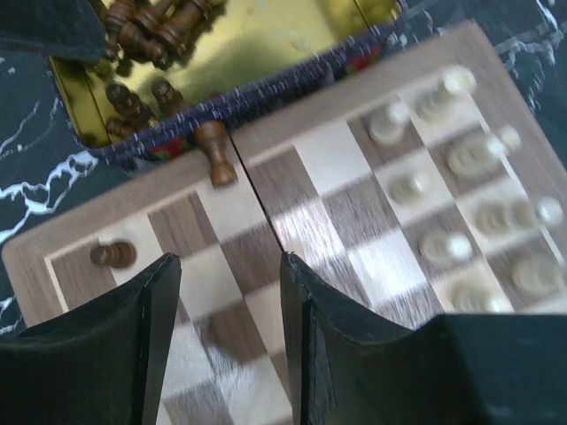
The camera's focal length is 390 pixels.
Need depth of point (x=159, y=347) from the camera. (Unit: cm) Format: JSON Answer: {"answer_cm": 11.1}
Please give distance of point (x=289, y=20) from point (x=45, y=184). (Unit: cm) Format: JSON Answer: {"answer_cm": 18.1}
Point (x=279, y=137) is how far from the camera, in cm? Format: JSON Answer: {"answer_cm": 20.3}
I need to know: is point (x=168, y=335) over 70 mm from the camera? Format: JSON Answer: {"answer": true}
